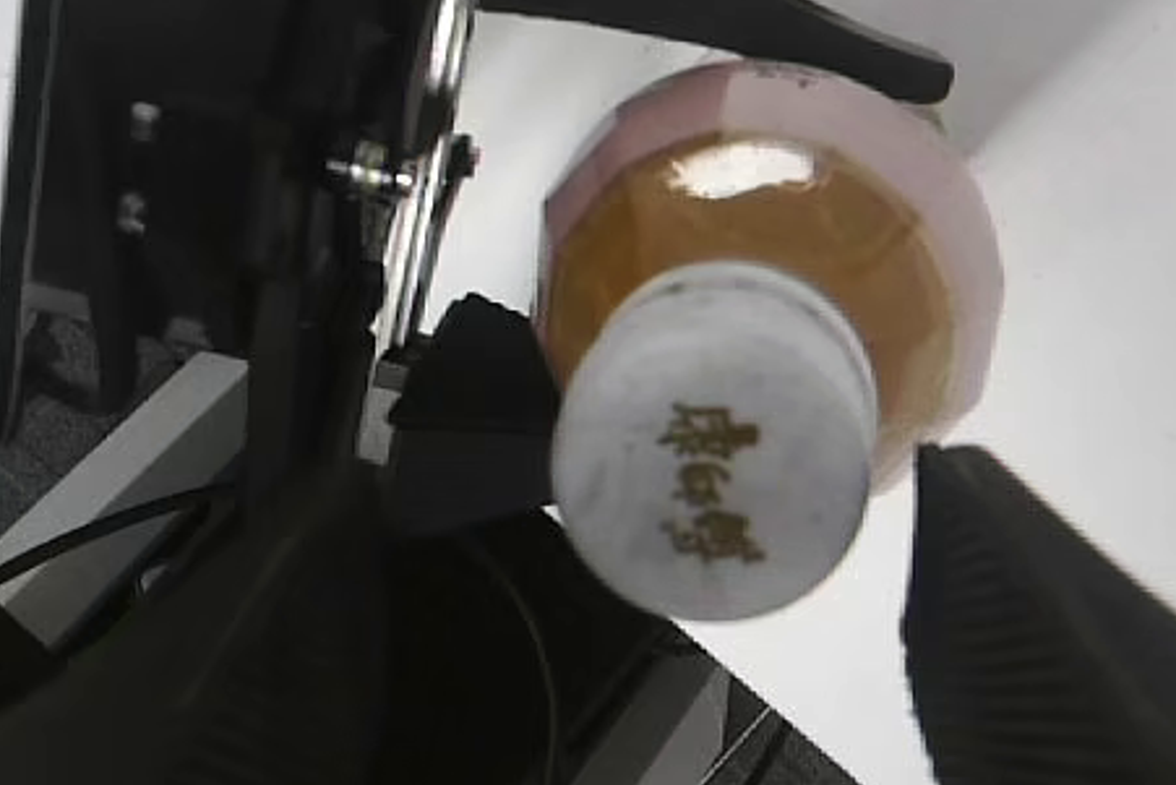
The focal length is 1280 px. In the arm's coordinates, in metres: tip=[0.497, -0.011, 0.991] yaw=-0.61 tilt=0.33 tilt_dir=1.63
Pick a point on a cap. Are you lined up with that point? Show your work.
Cap: pixel (718, 444)
Where the gripper would land: (645, 548)
Gap right in the picture: about 0.009 m
Gap up in the picture: about 0.015 m
Picture right, in the arm's axes = (cos(yaw), sin(yaw)) = (cos(-0.61), sin(-0.61)) = (0.820, -0.573)
Picture up, in the arm's axes = (-sin(yaw), cos(yaw)) = (0.573, 0.820)
Move = gap right * picture right + gap up * picture up = 0.009 * (0.820, -0.573) + 0.015 * (0.573, 0.820) = (0.016, 0.007) m
Goal = tip + move = (0.497, -0.011) + (0.016, 0.007) = (0.513, -0.004) m
Length of the move = sqrt(0.016^2 + 0.007^2) = 0.017 m
Lined up (within 0.02 m)? 0.017 < 0.02, so yes
